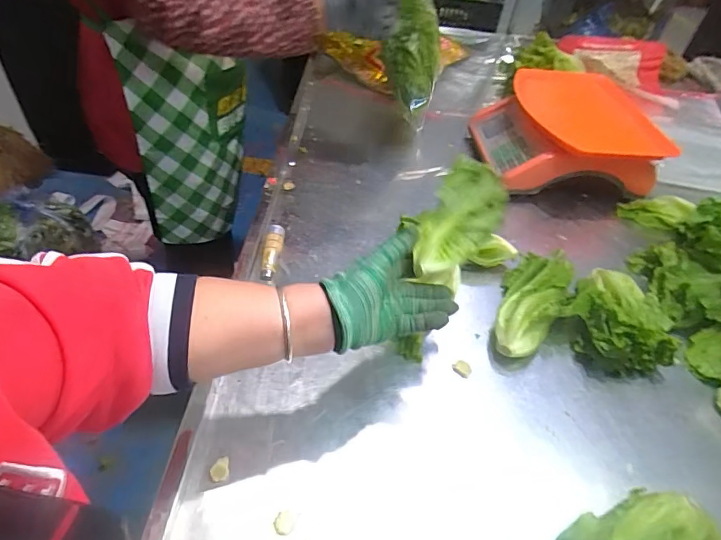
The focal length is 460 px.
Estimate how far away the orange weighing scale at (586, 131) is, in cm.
89.2
